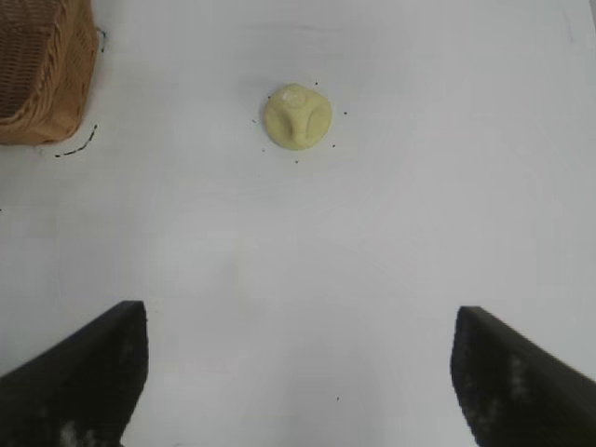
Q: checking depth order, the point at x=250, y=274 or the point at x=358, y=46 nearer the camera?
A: the point at x=250, y=274
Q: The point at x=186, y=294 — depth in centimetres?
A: about 39.7 centimeters
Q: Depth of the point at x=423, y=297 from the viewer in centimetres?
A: about 38.9 centimeters
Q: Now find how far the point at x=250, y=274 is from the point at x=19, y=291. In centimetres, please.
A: about 19.4 centimeters
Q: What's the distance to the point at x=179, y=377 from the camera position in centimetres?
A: about 37.4 centimeters
